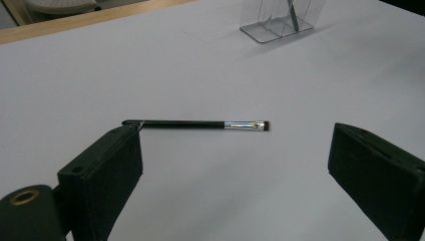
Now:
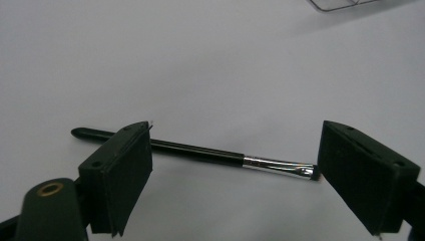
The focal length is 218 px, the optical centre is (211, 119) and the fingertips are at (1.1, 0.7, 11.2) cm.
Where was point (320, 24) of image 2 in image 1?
[260, 51]
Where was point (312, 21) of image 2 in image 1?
[255, 49]
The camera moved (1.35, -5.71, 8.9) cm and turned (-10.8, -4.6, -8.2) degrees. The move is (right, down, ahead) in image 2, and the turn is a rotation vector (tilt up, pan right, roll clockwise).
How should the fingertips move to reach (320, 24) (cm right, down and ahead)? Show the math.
Match in image 1: (260, 51)
Lens distortion: small
With the camera's turn undone = (260, 51) rotated by (10.8, 4.6, 8.2) degrees = (297, 10)
Parallax in x = 297 - 320 = -23 px
Pixels from centre = 297 - 211 = 86 px
Depth = (focal length * move right - pixels from centre * move ahead) / parallax = (218 * 1.35 - 86 * 8.9) / (-23) = (294.3 - 765.4) / (-23) = -471.1 / (-23) = 20.5 cm
Right of the camera: about 10.3 cm
Down from the camera: about -9.1 cm
From the fingertips = (right, down, depth) - fingertips = (10.3, -9.1, 20.5) - (1.1, 0.7, 11.2) = (9.2, -9.8, 9.3) cm
Is that point where the fingertips would close? no
